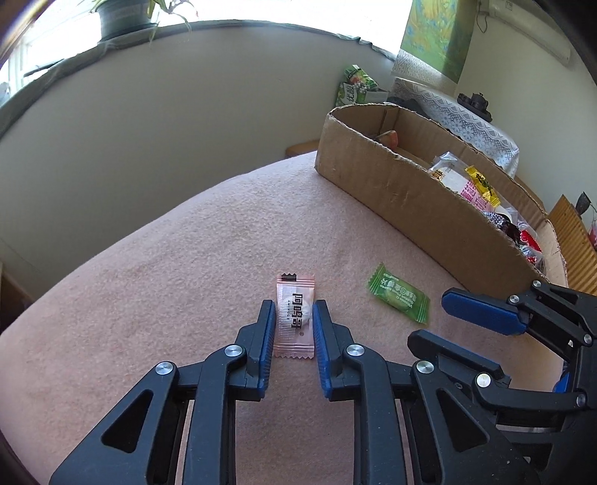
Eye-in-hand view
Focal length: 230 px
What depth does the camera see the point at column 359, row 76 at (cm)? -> About 61.4 cm.
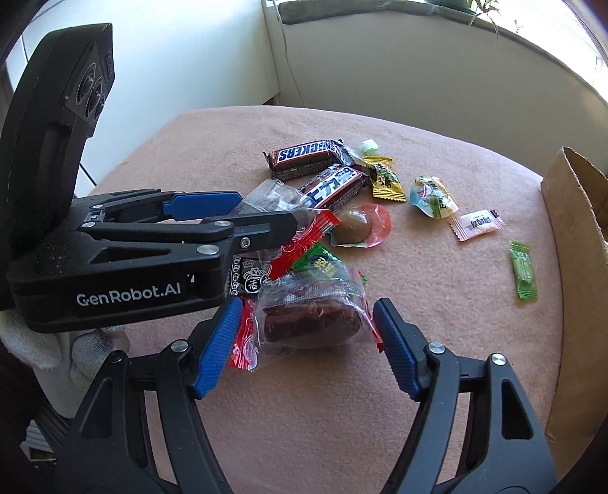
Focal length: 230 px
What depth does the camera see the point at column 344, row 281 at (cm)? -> About 11.2 cm.
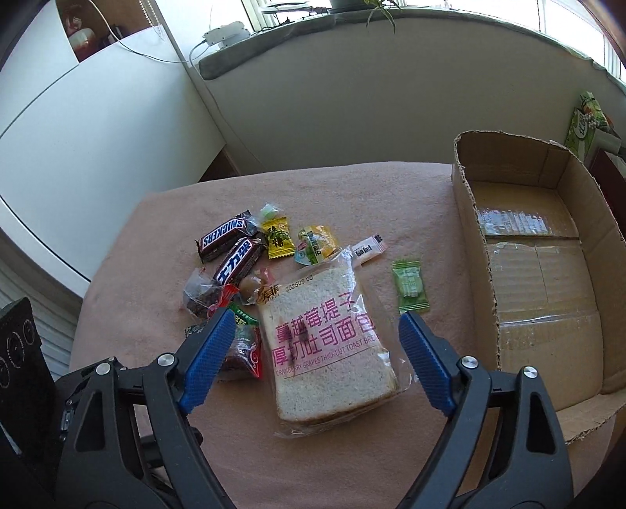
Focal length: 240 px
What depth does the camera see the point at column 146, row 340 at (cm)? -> About 22.2 cm.
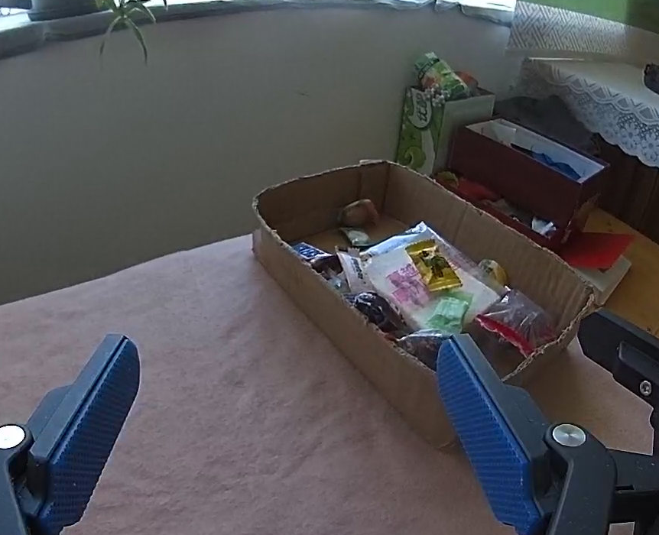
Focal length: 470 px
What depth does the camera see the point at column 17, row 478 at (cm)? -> About 6.4 cm.
